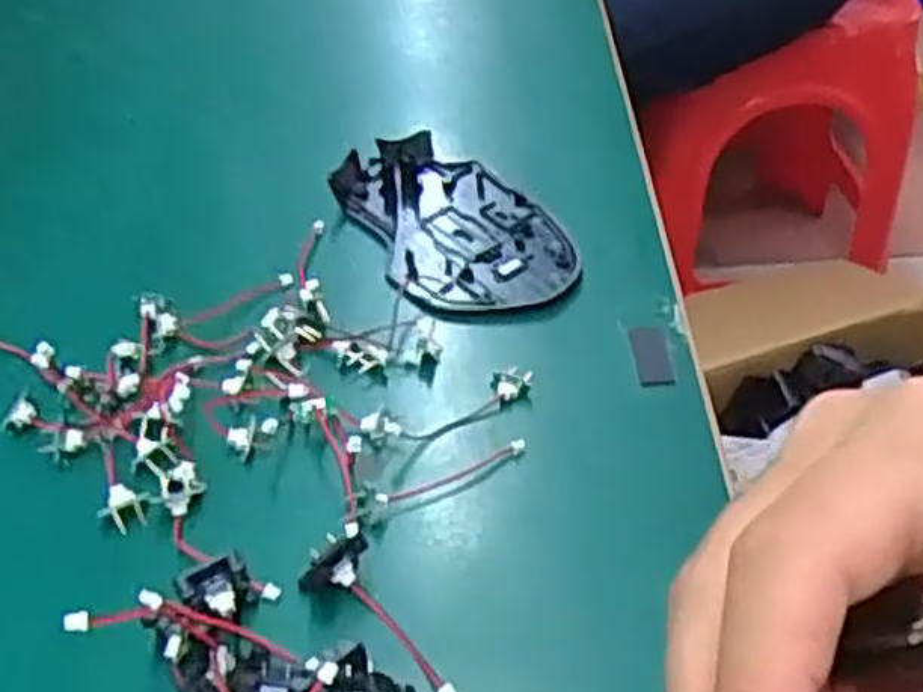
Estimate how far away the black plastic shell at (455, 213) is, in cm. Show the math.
Endpoints: (345, 157), (556, 303)
Real span ≈ 10.9 cm
Apparent span = √((556 - 345)² + (303 - 157)²) = 257 px
Focal length ≈ 1060 px
Distance = focal length × real span / apparent span = 1060 × 10.9 / 257 = 45.0 cm
